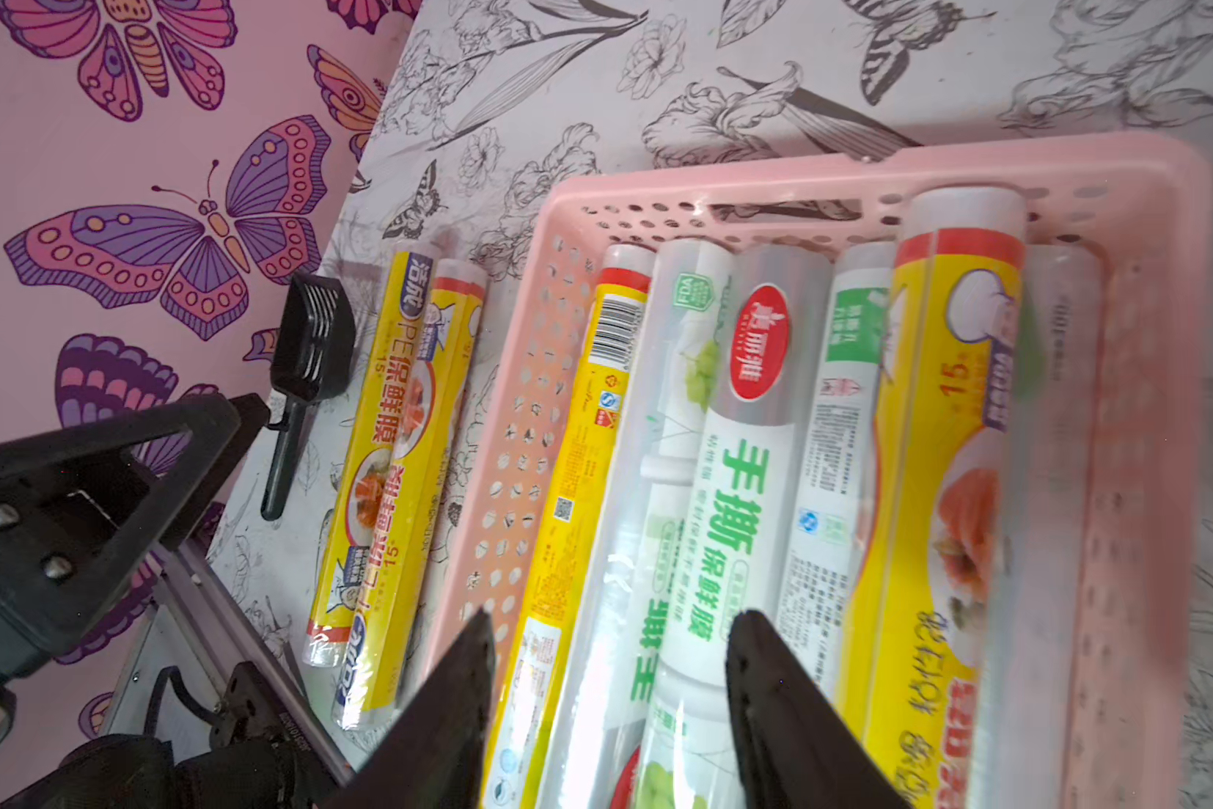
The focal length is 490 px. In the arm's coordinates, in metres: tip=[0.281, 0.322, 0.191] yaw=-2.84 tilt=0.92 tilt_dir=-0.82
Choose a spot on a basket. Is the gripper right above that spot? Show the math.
Basket: at (1118, 193)
Going straight down, the gripper lands at: (779, 592)
Gap right in the image ≈ 0.126 m
Gap up in the image ≈ 0.118 m
Image right, in the arm's axes = (cos(yaw), sin(yaw)) = (cos(-2.84), sin(-2.84)) = (-0.955, -0.297)
Image up, in the arm's axes = (-sin(yaw), cos(yaw)) = (0.297, -0.955)
Move = gap right × image right + gap up × image up = 0.126 × (-0.955, -0.297) + 0.118 × (0.297, -0.955) = (-0.085, -0.150) m
New position = tip + move = (0.281, 0.322) + (-0.085, -0.150) = (0.196, 0.172) m
Length of the move = √((-0.085)² + (-0.150)²) = 0.172 m
Lined up (within 0.02 m)? 0.172 ≥ 0.02, so no
